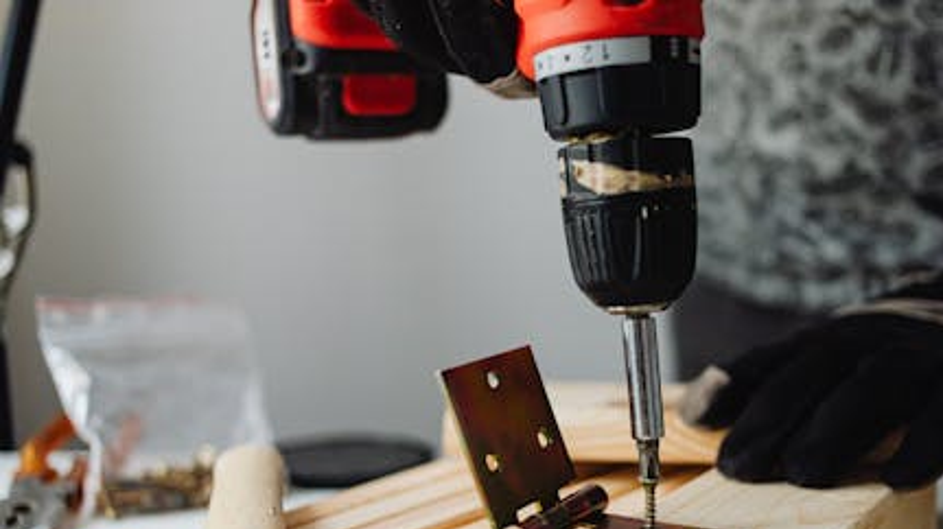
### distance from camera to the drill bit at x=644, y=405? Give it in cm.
55.1

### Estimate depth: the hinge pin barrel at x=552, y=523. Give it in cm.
57.1

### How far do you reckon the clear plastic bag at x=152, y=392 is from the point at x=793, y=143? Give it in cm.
37.4

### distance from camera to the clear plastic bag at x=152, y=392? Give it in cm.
86.3

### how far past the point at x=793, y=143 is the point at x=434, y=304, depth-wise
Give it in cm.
19.6

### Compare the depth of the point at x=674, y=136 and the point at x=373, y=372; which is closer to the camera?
point at x=674, y=136

